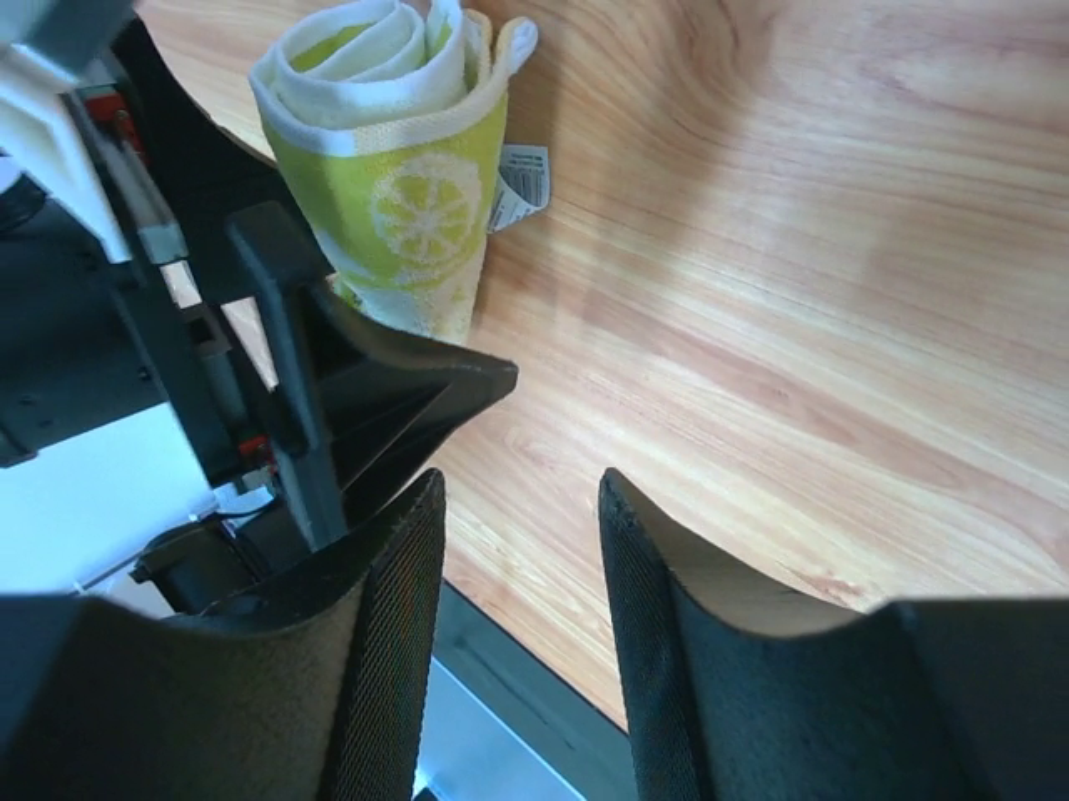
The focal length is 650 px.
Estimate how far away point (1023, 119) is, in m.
0.125
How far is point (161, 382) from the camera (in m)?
0.151
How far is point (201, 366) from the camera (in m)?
0.154
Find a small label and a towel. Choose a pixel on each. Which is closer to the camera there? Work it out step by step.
Small label: at (521, 192), depth ≈ 22.2 cm
Towel: at (379, 99), depth ≈ 16.6 cm
Comparison: 16.6 < 22.2
Closer: towel
